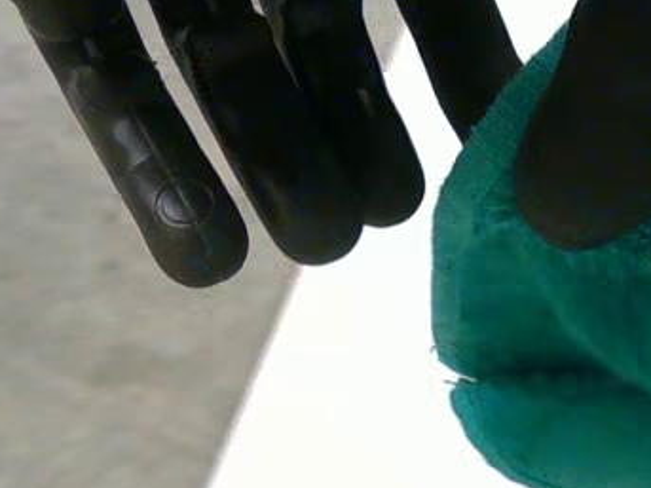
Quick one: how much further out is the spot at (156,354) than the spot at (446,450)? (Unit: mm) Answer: 285
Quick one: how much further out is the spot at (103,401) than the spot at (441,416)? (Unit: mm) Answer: 240
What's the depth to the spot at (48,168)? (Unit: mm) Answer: 623
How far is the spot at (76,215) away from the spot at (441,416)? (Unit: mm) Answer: 384
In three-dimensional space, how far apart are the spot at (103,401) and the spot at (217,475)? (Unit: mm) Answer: 107
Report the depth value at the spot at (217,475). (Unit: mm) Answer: 607
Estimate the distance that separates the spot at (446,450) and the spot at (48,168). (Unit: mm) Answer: 425
